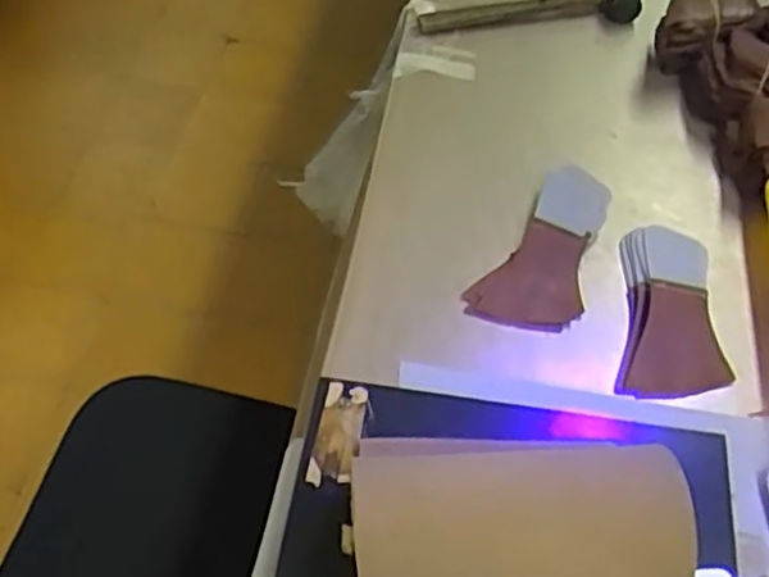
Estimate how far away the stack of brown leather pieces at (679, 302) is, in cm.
68.1
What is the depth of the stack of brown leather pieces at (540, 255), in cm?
71.9
